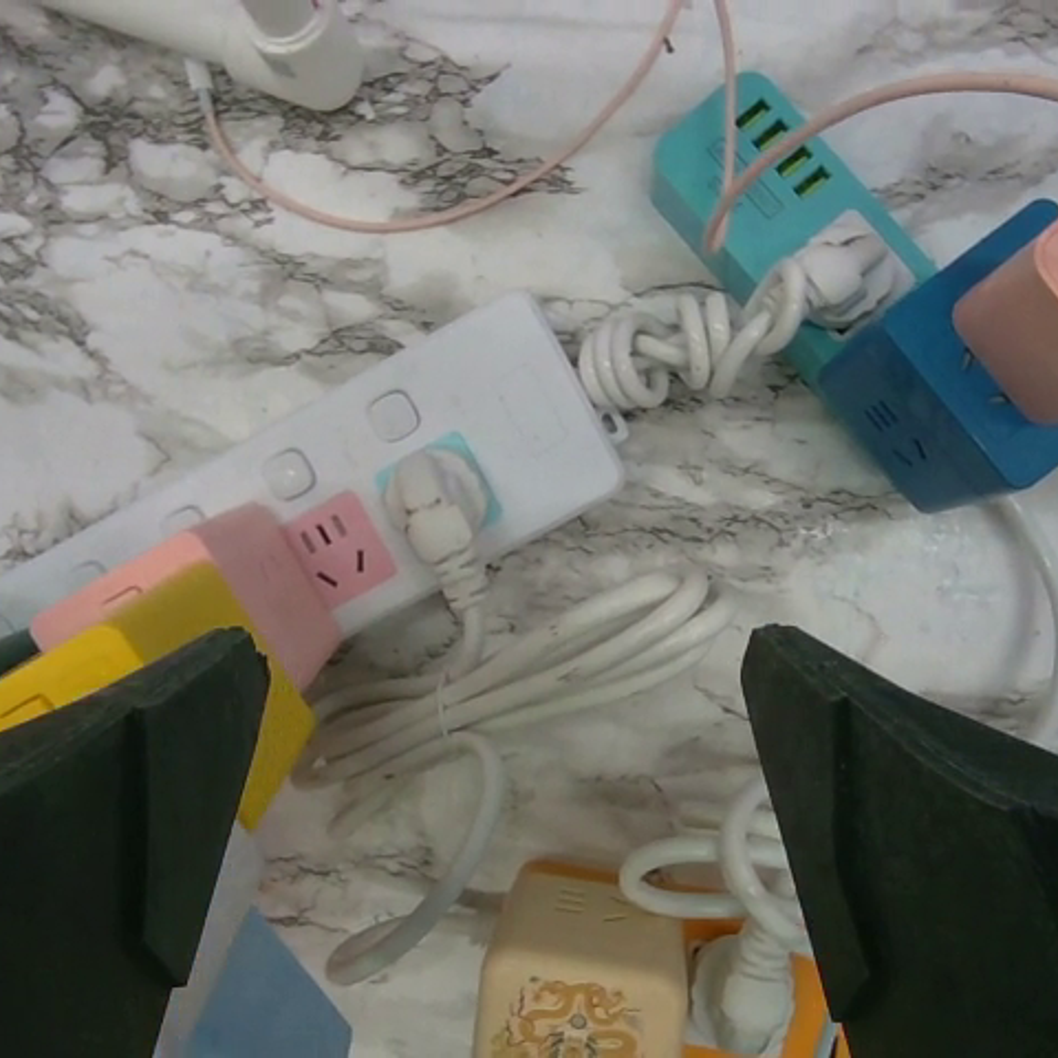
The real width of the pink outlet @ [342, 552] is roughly three centimetres.
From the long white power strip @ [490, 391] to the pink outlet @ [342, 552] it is eight centimetres.
